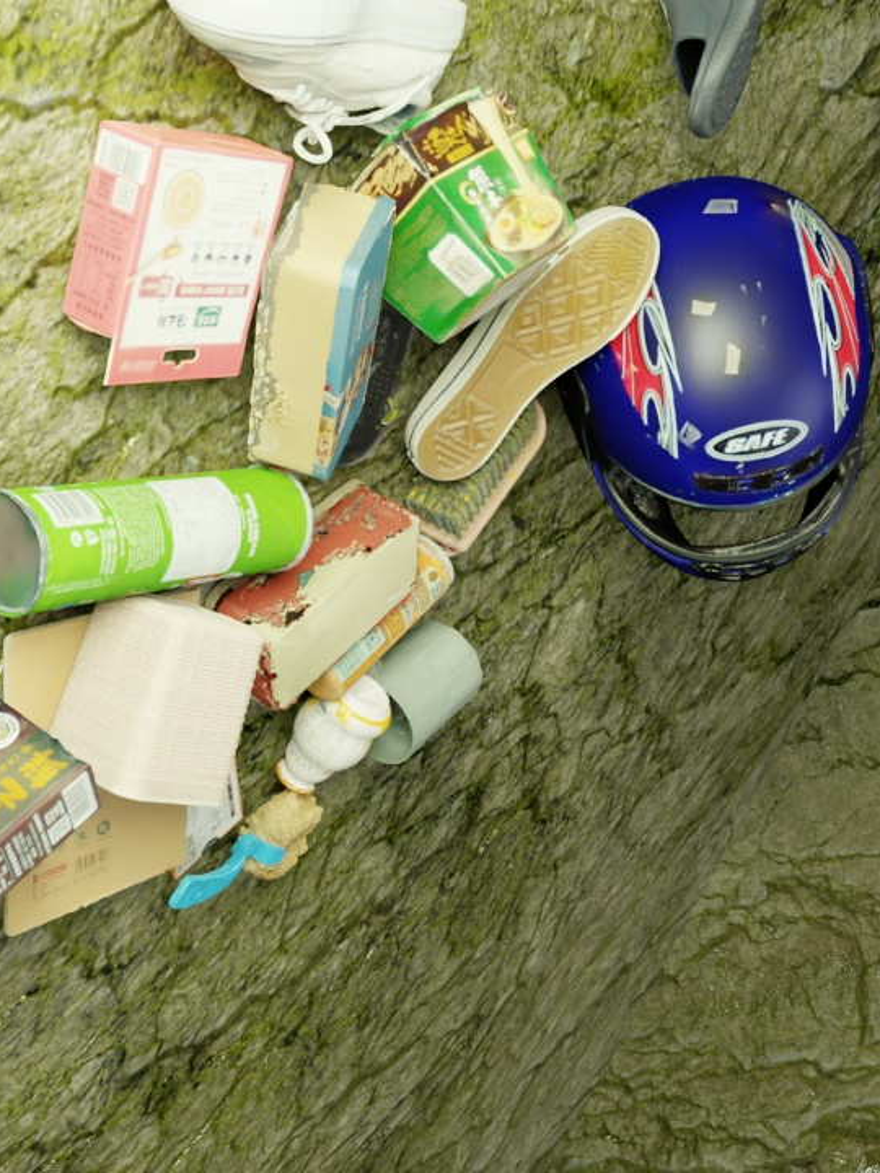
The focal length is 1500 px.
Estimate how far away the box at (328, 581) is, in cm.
106.7
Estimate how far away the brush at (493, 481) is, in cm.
119.1
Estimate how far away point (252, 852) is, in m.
1.12
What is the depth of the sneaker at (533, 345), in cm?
109.9
